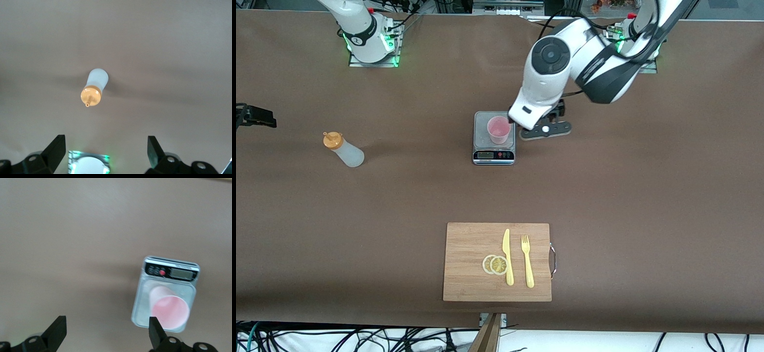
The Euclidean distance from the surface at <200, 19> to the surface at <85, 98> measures 41.8 centimetres.
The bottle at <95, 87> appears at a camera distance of 37.3 centimetres.
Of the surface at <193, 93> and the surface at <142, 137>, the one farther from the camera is the surface at <142, 137>.
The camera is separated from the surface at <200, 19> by 42.8 centimetres.
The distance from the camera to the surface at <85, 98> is 36.4 centimetres.
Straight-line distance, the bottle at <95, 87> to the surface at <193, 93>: 38.1 centimetres.
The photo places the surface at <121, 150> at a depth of 65.0 centimetres.
